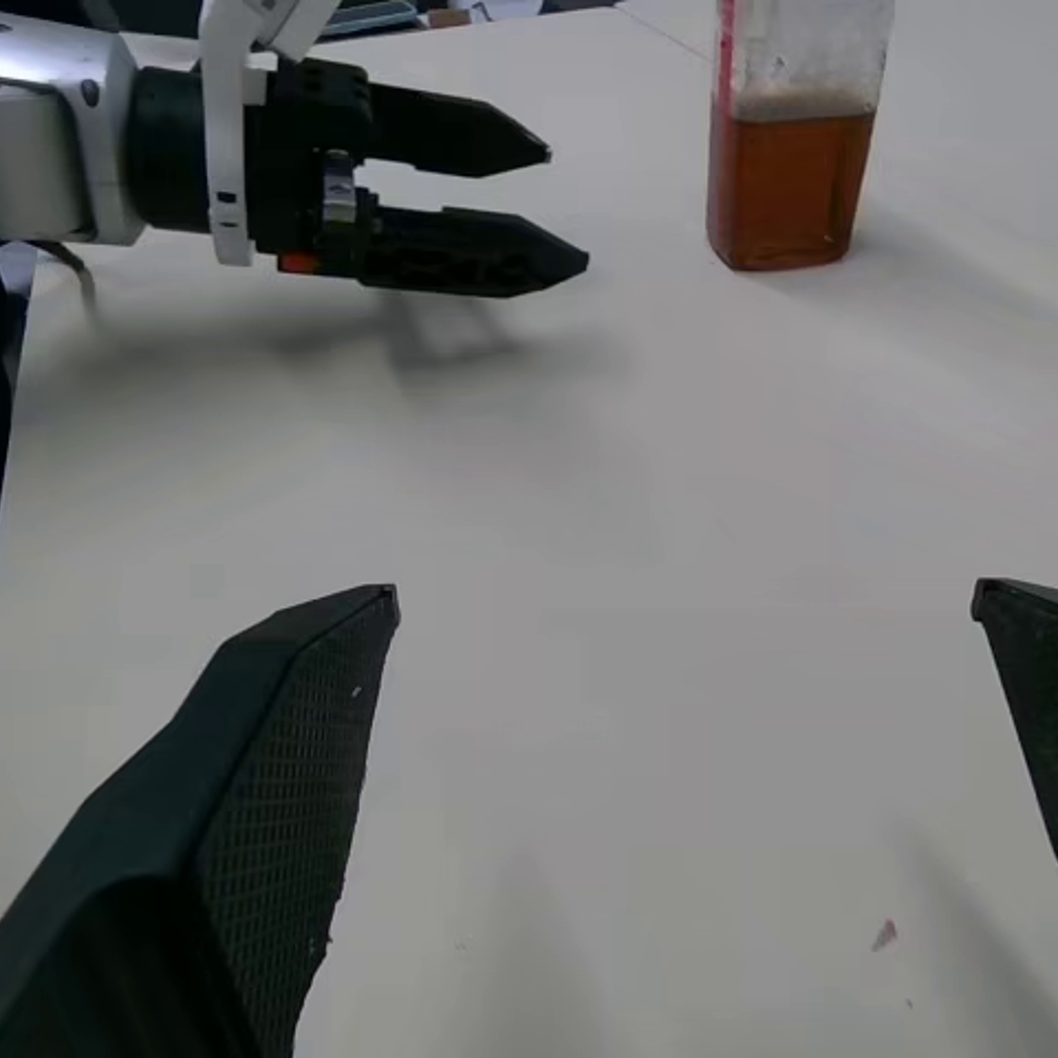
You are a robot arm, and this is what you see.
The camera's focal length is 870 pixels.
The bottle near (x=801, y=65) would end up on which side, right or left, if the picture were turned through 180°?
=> Left.
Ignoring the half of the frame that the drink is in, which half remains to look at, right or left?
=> Left.
